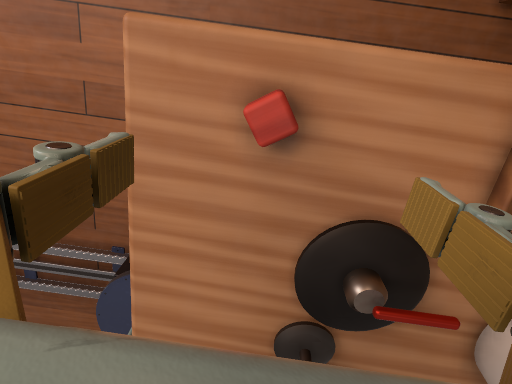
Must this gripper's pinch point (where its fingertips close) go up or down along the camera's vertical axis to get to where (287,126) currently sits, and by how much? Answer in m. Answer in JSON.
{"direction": "up", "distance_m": 0.070}

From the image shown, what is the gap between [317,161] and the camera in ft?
1.425

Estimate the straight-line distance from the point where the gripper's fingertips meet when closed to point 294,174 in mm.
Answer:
248

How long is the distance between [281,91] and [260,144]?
0.220ft

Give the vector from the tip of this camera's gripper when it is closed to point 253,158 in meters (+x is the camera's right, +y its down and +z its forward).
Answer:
(-0.013, -0.039, 0.238)

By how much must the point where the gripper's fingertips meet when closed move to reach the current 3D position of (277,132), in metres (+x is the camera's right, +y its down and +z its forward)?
(0.016, -0.064, 0.177)

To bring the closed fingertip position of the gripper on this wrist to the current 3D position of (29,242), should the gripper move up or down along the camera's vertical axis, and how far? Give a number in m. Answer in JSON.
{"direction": "down", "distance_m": 0.027}

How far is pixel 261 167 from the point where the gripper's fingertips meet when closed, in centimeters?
24.4

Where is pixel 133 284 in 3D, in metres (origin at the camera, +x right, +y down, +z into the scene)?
(-0.210, 0.159, 0.534)

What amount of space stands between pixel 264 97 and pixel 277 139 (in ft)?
0.171

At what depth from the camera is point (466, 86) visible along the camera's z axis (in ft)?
1.273

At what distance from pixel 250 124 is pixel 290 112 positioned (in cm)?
5.0

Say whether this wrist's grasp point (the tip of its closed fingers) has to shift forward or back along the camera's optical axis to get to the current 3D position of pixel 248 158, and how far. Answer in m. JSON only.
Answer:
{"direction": "forward", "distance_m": 0.238}

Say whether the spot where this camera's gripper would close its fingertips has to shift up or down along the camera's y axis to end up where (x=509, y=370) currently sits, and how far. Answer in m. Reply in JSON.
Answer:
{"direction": "down", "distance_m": 0.061}

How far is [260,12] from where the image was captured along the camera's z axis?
106.9 cm

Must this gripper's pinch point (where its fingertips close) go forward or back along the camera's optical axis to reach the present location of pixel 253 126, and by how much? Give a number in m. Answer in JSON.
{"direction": "forward", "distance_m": 0.177}

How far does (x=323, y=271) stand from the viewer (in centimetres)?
48.4

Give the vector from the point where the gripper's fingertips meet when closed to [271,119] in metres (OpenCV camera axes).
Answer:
(0.009, -0.078, 0.172)

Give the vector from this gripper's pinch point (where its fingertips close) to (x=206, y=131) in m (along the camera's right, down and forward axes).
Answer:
(-0.078, -0.075, 0.227)

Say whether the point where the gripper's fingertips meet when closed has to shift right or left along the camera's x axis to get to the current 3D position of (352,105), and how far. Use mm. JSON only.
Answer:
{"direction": "right", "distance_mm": 116}
